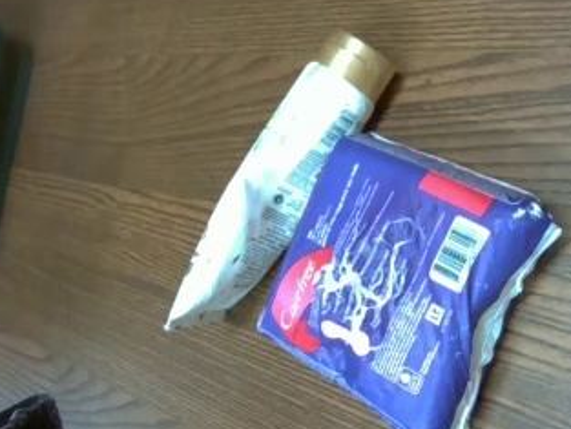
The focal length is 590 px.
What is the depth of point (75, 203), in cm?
56.4
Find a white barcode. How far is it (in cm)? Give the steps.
Pixel: (466, 240)
Endpoints: (443, 283), (473, 222)
Size in pixels = sqrt((473 - 443)^2 + (283 - 222)^2) = 68 px
Actual size ≈ 3.2 cm
Depth = focal length * actual size / size in pixels = 590 * 3.2 / 68 = 27.8 cm
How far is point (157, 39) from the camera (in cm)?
53.7
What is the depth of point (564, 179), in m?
0.32
